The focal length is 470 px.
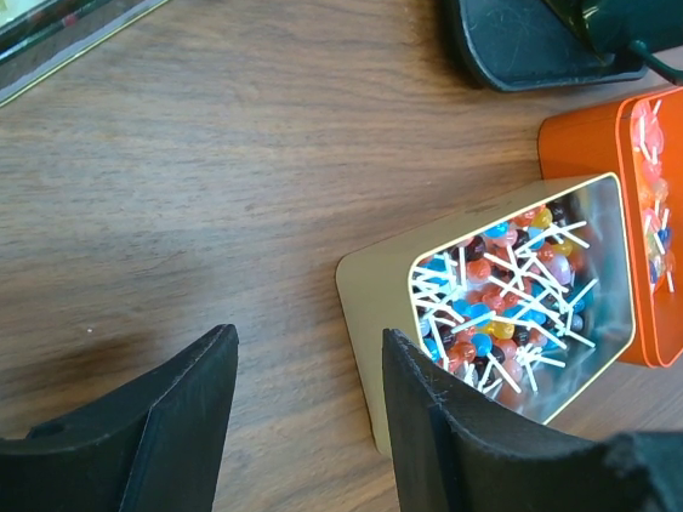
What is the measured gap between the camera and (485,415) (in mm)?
81

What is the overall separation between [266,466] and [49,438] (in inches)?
6.31

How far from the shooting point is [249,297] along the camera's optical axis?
203 mm

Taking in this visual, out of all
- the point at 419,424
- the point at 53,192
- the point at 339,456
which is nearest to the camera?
the point at 419,424

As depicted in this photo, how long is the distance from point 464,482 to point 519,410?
242 millimetres

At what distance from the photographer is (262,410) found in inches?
8.17

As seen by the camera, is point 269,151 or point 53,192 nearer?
point 53,192

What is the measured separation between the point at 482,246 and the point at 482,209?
0.021 metres

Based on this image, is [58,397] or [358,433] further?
[358,433]

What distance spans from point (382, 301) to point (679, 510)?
17.5cm

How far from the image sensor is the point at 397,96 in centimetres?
25.1

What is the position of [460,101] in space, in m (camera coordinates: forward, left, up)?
(0.280, -0.070, 0.091)

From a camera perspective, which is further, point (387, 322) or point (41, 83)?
point (387, 322)

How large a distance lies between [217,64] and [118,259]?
0.288 feet

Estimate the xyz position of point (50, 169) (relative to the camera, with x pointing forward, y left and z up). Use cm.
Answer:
(15.8, 9.9, 2.9)

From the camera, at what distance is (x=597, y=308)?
0.332m

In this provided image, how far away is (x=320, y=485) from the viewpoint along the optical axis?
227mm

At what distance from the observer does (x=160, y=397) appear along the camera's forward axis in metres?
0.088

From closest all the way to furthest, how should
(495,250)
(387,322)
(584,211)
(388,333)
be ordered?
1. (388,333)
2. (387,322)
3. (495,250)
4. (584,211)

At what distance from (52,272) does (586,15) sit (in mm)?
383

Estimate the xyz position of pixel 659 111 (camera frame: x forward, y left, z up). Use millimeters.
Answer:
(423, -284, 130)

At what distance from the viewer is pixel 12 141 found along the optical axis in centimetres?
15.2

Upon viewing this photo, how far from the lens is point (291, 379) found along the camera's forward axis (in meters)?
0.216
